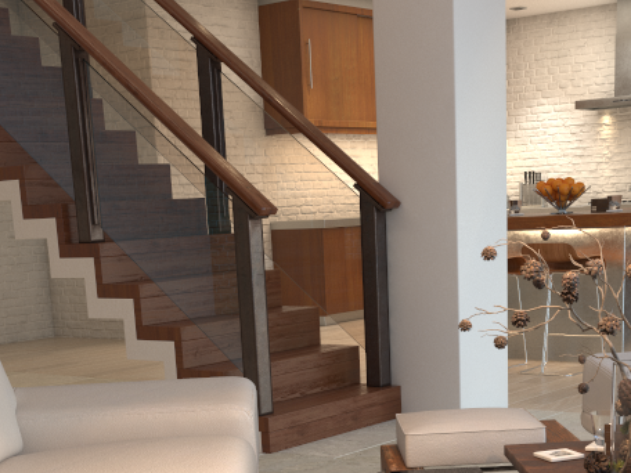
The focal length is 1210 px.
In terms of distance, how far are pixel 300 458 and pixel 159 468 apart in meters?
2.21

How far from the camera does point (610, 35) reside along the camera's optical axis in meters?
12.8

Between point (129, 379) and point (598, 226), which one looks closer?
point (598, 226)

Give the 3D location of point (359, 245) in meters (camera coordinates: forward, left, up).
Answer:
(6.06, -0.21, -0.05)

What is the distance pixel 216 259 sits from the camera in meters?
5.44

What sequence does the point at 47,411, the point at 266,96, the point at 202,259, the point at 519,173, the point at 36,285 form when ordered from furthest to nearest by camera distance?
the point at 519,173 > the point at 36,285 > the point at 266,96 > the point at 202,259 > the point at 47,411

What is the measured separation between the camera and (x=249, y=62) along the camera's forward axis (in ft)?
36.5

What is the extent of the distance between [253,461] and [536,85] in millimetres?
10473

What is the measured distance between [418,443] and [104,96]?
9.76 feet

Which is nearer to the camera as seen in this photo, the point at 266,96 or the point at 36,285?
the point at 266,96

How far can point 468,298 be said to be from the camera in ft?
19.2

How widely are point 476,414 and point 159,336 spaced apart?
2.40 m

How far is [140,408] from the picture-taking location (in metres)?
3.57

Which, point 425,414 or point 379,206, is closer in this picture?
point 425,414

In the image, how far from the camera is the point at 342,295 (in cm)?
614

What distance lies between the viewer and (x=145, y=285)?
5.73 metres

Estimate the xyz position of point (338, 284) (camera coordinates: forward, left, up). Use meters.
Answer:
(6.15, -0.11, -0.24)

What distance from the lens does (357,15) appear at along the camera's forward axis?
1169 cm

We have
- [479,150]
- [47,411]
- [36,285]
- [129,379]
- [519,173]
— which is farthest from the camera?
[519,173]

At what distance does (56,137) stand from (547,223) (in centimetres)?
294

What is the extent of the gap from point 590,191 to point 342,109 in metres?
3.05

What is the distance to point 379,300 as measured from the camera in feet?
19.6

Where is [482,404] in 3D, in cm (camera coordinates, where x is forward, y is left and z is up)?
(594, -82, -81)
